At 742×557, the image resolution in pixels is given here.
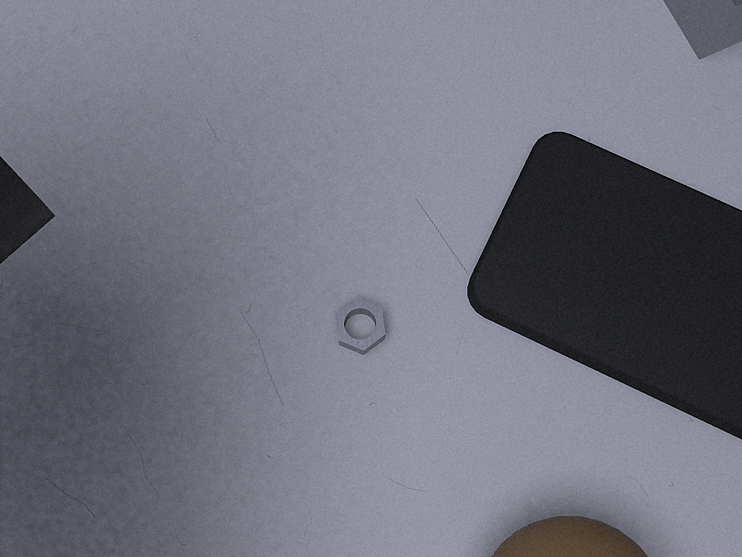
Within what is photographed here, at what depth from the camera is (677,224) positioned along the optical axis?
0.35m

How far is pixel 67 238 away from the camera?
0.36 m

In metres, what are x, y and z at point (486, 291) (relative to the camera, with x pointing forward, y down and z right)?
(0.344, 0.004, 0.039)

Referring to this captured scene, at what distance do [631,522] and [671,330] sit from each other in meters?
0.07

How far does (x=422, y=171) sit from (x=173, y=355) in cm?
11.0

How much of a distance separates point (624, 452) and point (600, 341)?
0.124 feet

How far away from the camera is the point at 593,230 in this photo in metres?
0.35

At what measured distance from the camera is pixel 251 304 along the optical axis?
351mm

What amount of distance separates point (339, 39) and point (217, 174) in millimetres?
69

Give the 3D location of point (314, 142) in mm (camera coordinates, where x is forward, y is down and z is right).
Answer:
(367, -49, -20)

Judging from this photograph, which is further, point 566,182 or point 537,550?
point 566,182

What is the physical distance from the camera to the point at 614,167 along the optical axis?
35.7cm

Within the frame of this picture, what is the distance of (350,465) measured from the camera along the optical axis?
1.106 ft

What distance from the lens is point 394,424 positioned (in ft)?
1.12

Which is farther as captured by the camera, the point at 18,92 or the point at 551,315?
the point at 18,92

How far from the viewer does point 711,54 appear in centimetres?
37.7

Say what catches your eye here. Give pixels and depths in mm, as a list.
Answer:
- nut (364, 310): 344 mm
